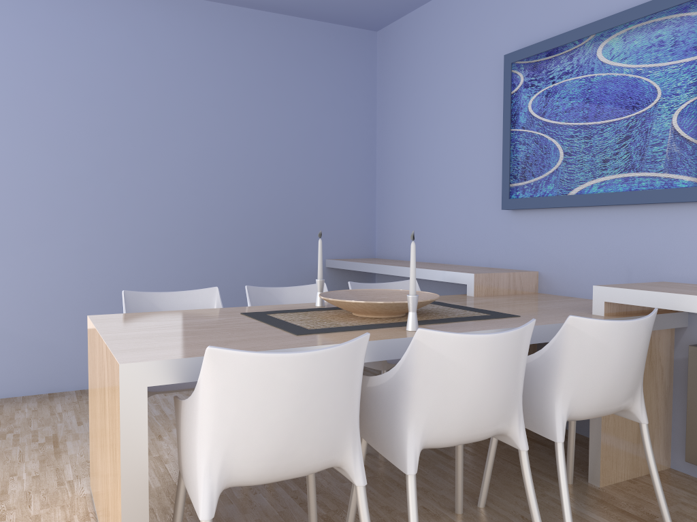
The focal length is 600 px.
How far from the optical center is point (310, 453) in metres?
1.55

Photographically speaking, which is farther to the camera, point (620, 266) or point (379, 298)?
point (620, 266)

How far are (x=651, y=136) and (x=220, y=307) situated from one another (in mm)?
2121

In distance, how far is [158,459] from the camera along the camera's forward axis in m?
2.80

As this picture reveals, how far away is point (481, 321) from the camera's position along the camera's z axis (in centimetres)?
232

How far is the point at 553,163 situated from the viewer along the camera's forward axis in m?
3.21

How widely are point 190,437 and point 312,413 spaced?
0.32 m

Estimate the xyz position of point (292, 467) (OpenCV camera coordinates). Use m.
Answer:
(-0.14, 0.53, 1.54)

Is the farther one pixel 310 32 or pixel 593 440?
pixel 310 32

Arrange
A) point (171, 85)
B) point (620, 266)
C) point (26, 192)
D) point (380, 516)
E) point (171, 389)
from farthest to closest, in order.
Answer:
point (171, 85), point (26, 192), point (620, 266), point (171, 389), point (380, 516)

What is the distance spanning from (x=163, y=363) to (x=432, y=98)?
10.6 ft

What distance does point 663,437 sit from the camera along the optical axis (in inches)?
106

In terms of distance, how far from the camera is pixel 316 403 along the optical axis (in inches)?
59.3

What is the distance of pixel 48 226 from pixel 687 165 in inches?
143

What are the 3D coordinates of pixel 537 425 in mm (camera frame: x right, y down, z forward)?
(651, 566, 2080)

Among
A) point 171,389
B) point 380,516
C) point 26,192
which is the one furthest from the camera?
point 26,192

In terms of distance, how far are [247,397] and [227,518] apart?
40.4 inches

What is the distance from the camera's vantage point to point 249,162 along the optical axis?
4.48 m

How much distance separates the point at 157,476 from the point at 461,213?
8.05ft

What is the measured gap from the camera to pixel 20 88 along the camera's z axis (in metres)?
3.77

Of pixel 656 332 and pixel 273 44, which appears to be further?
pixel 273 44

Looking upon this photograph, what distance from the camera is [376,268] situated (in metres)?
4.10

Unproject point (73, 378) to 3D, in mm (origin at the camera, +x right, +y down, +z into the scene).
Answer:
(-1816, 781, 3990)
